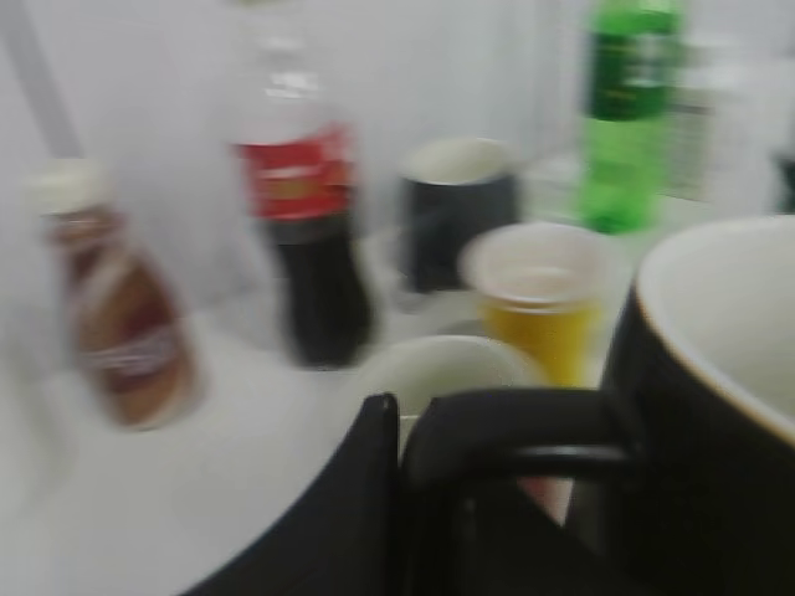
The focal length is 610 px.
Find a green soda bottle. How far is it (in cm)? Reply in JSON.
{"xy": [636, 31], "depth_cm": 38.0}
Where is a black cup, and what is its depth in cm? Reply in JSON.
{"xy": [686, 431], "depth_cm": 7.4}
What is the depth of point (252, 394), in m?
0.380
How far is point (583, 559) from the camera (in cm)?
6.7
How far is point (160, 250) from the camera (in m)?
0.441
